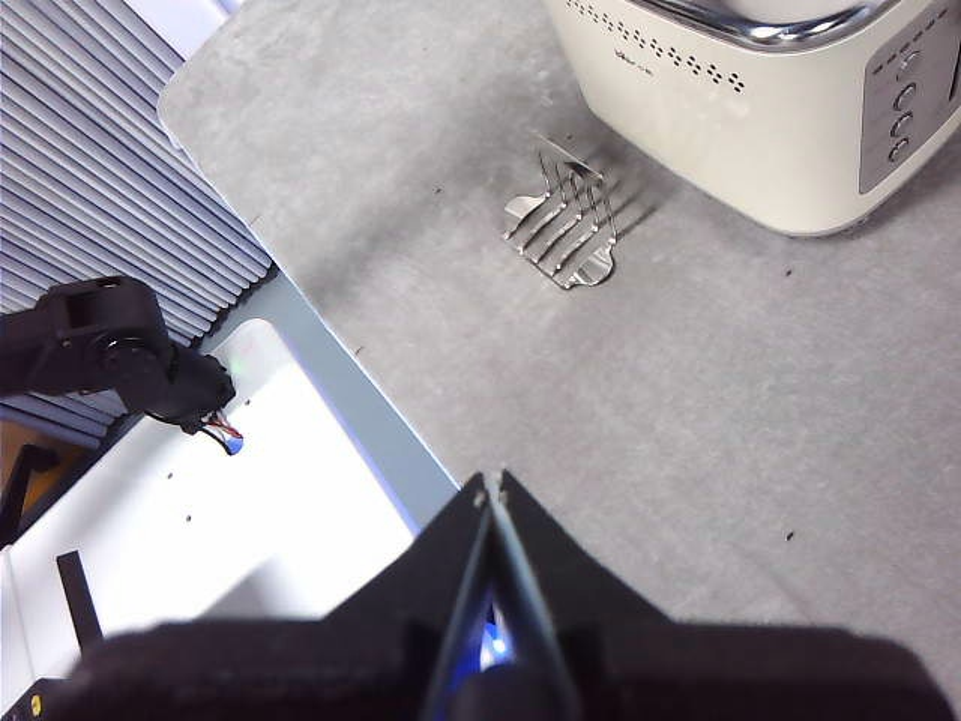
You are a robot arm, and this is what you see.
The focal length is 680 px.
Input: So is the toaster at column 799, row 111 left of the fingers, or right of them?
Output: right
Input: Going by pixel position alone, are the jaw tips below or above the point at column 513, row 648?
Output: above
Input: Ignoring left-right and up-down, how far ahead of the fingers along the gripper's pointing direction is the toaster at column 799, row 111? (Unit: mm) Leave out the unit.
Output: 241
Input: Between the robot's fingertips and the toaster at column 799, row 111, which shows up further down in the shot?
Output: the robot's fingertips
